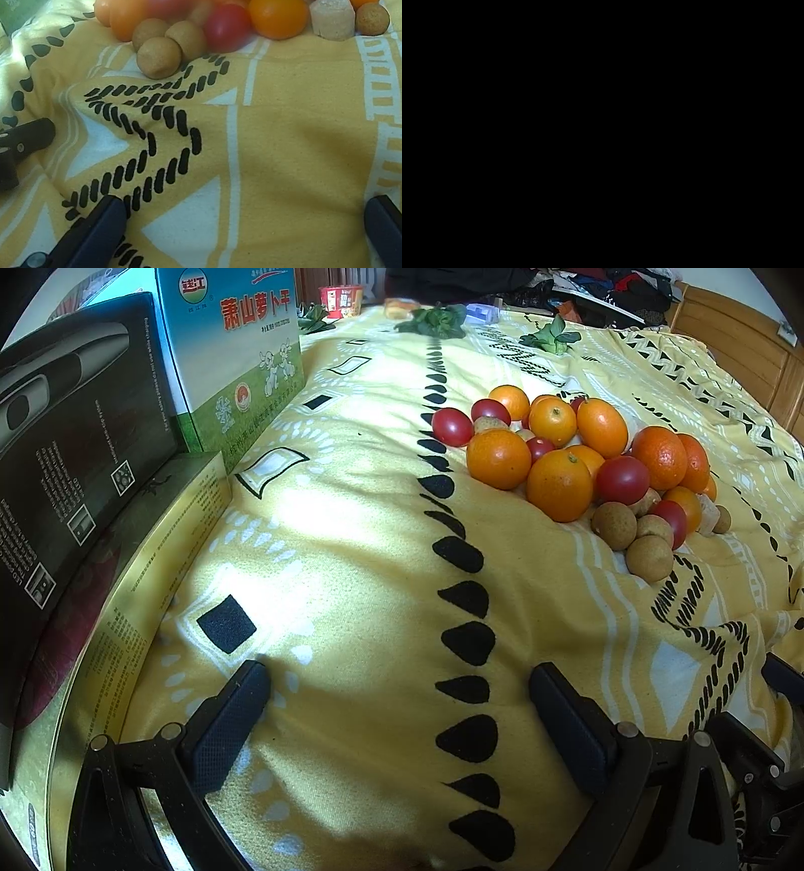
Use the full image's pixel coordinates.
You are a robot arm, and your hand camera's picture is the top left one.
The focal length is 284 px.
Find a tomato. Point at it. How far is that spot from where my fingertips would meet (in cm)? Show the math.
Where the fingertips would meet: pixel (242, 201), depth ≈ 12.9 cm
Tomato: pixel (227, 27), depth ≈ 15.8 cm
Forward = object depth - fingertip depth = 15.8 - 12.9 = 2.9 cm
Right of the fingertips ≈ -0.8 cm
Down from the fingertips ≈ -9.2 cm
Total distance = sqrt(forward^2 + right^2 + down^2) = sqrt(2.9^2 + (-0.8)^2 + (-9.2)^2) = 9.7 cm
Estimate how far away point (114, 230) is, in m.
0.092
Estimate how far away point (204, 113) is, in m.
0.105
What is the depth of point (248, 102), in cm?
12.9
